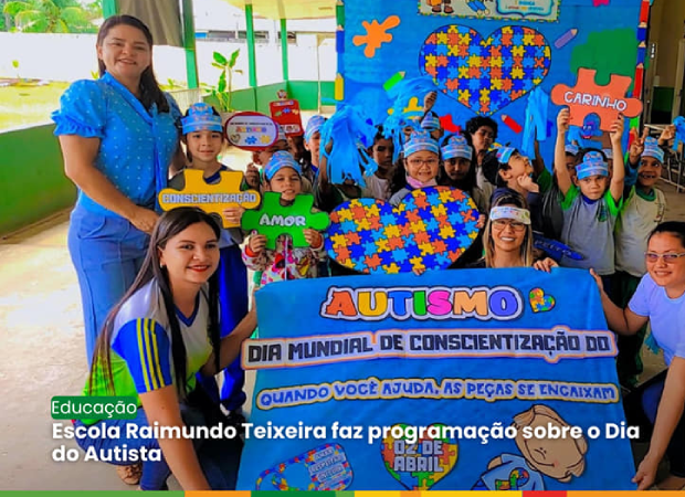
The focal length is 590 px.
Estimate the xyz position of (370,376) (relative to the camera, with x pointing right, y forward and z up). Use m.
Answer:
(0.09, 1.90, -0.41)

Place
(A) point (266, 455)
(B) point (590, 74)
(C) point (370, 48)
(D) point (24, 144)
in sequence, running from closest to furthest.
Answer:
(A) point (266, 455), (B) point (590, 74), (C) point (370, 48), (D) point (24, 144)

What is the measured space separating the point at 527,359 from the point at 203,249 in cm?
109

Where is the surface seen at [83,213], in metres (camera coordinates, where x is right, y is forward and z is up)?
(-0.89, 2.04, 0.12)

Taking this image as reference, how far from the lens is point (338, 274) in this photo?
2.26 m

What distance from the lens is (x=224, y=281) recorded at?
233 cm

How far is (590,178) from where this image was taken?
2.41 meters

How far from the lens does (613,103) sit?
8.34ft

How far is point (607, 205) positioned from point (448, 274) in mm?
876

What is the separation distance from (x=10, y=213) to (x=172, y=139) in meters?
4.21

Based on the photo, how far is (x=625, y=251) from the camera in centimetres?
255

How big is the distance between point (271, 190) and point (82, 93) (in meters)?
0.74

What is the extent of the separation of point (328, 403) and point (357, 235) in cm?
62

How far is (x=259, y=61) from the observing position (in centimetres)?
2089

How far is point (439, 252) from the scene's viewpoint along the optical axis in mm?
2145

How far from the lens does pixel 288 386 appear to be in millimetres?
1880

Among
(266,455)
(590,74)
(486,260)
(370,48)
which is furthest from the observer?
(370,48)

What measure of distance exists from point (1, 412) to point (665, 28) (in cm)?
1082

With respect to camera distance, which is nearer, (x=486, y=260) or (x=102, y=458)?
(x=102, y=458)

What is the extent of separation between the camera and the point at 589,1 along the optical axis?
394cm

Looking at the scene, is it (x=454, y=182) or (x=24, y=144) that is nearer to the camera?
(x=454, y=182)

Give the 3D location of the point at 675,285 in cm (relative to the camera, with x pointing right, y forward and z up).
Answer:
(109, 195, -12)

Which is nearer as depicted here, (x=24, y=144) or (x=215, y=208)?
(x=215, y=208)
